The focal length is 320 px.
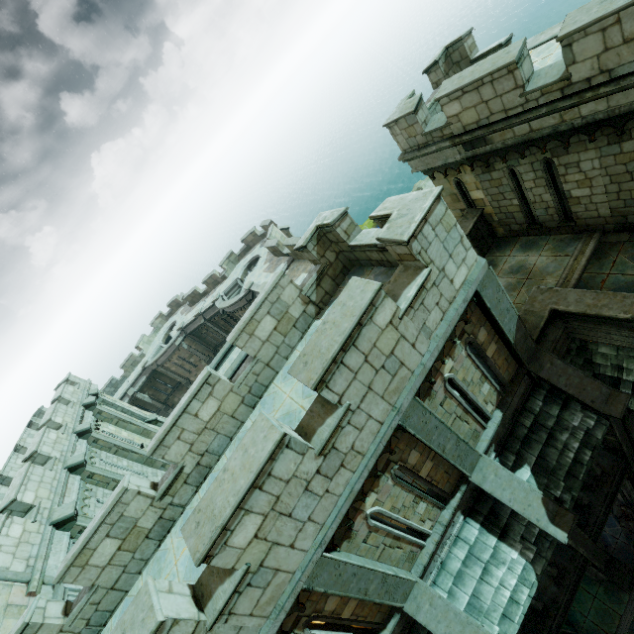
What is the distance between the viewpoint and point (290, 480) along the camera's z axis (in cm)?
494

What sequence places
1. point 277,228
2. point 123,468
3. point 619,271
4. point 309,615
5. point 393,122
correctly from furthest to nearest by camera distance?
point 277,228, point 123,468, point 393,122, point 619,271, point 309,615

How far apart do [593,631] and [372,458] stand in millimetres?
14473

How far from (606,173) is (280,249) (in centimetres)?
2090

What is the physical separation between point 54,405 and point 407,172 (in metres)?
76.8

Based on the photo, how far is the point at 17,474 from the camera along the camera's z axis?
1265 cm

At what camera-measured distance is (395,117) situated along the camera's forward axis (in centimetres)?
1033

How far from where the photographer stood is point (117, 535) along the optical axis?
23.0 ft

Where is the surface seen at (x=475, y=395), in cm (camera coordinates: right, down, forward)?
(381, 190, 764)

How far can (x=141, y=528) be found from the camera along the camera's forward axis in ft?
23.8

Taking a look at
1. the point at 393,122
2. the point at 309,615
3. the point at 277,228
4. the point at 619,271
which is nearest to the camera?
the point at 309,615

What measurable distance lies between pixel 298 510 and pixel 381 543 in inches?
112

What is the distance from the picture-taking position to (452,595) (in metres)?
7.61

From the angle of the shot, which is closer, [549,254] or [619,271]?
[619,271]

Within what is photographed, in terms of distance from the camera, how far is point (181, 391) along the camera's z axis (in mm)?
39938

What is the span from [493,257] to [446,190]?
10.1 feet

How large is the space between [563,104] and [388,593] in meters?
11.5

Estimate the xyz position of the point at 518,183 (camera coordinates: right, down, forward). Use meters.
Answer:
(6.48, -4.29, 10.20)

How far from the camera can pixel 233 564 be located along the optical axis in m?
4.64

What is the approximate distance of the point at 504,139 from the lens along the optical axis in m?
8.84

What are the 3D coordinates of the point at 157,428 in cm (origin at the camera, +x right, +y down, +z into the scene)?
(-1211, 844, 2400)

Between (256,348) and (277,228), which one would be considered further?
(277,228)

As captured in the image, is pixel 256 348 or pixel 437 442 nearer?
pixel 437 442
